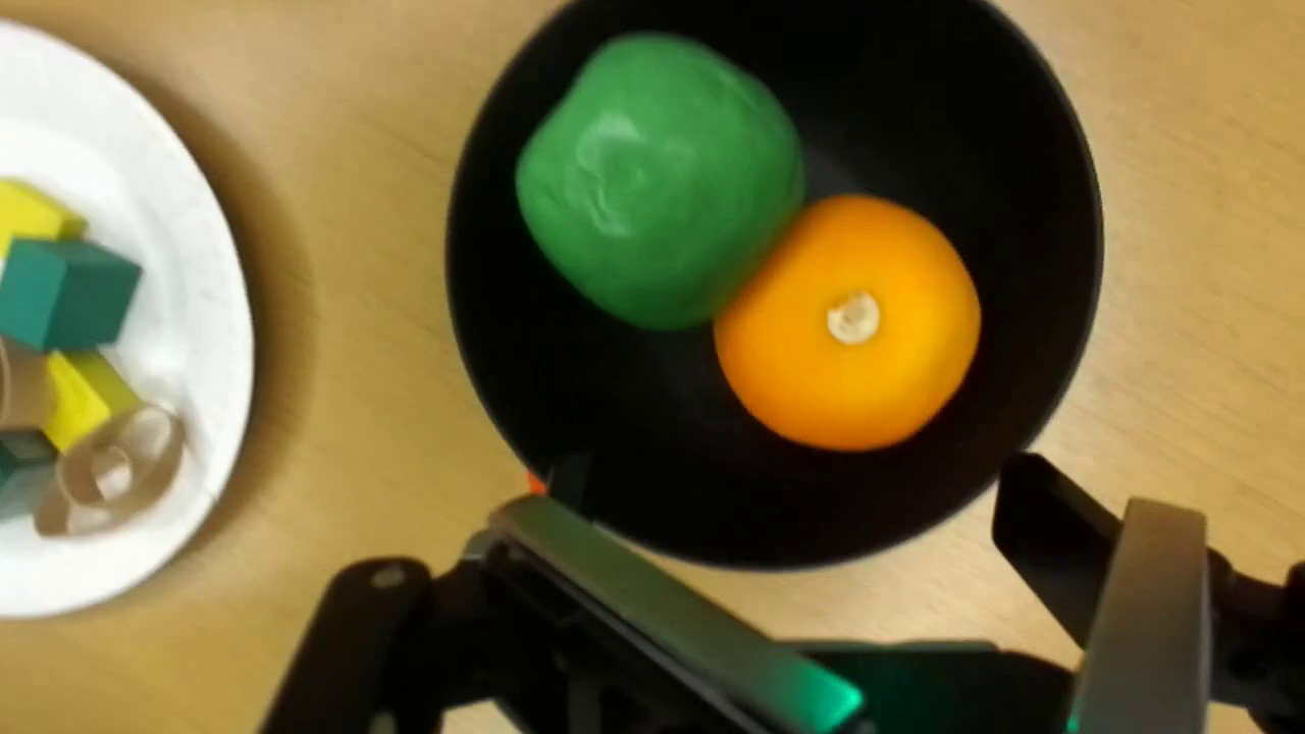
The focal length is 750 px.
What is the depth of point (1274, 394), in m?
0.250
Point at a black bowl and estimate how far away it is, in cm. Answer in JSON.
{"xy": [612, 409], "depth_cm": 25.9}
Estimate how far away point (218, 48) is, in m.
0.285
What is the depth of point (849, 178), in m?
0.255
